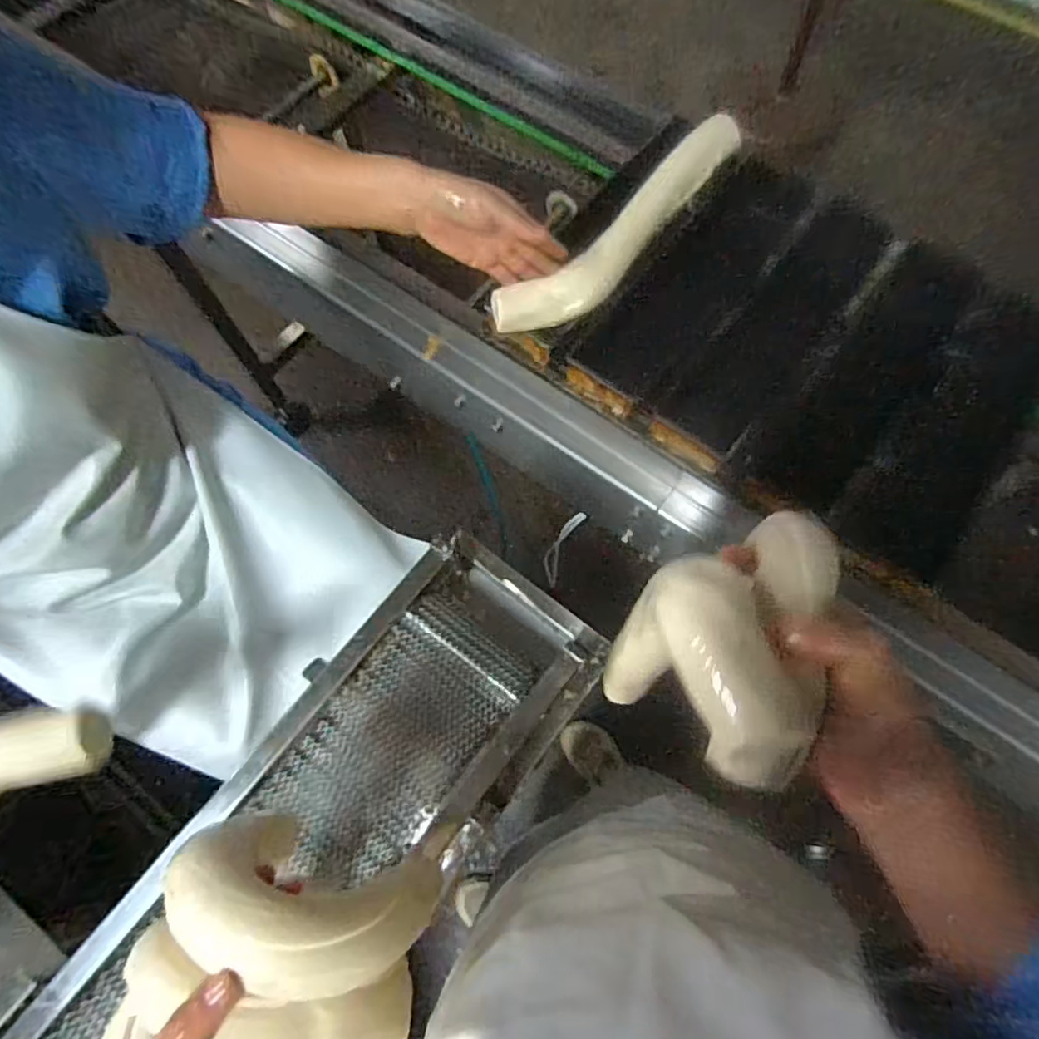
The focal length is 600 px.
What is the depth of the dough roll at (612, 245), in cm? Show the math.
Edges: (500, 335), (743, 136)
Real span ≈ 33.8 cm
Apparent span = √((743 - 500)² + (335 - 136)²) = 314 px
Depth = focal length · real span / apparent span = 600 · 33.8 / 314 = 64.6 cm
